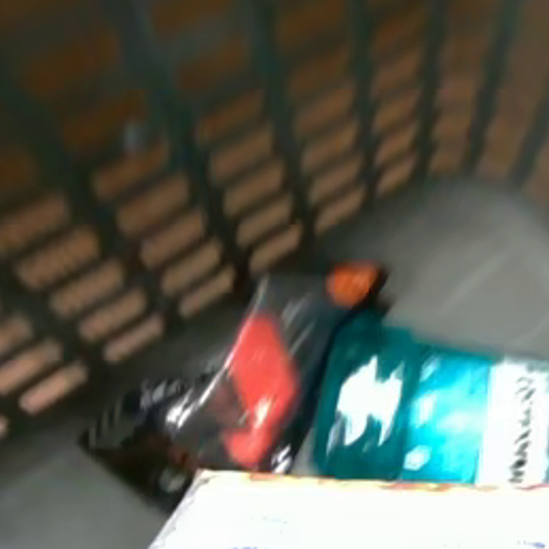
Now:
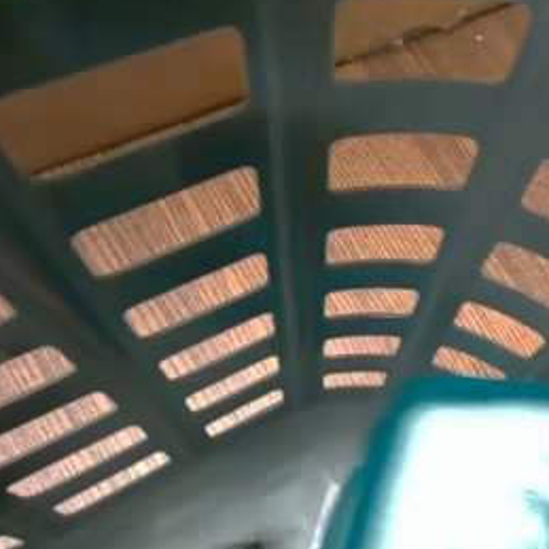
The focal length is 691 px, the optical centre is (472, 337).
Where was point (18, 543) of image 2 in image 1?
[301, 241]
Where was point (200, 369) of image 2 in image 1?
[390, 125]
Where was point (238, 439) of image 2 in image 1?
[395, 194]
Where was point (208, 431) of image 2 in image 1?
[384, 181]
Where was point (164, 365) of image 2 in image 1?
[379, 115]
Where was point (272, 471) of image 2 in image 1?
[412, 216]
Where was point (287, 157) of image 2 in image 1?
out of view
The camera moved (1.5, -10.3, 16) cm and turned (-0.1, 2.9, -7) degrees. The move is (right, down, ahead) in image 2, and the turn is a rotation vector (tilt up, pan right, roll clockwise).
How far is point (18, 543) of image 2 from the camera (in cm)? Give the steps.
Match in image 1: (301, 241)
Lens distortion: too large to triangulate
Depth ≈ 15.7 cm
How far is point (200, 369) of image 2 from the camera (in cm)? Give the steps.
Match in image 1: (390, 125)
Lens distortion: small
With the camera's turn undone = (390, 125) rotated by (0.1, -2.9, 7) degrees = (381, 112)
Parallax in y = 112 - 369 = -257 px
Pixels from centre = 112 - 337 = -225 px
Depth = (focal length * move down - pixels from centre * move ahead) / parallax = (691 * (-10.3) - (-225) * 16) / (-257) = (-7117.3 - (-3600)) / (-257) = -3517.3 / (-257) = 13.7 cm
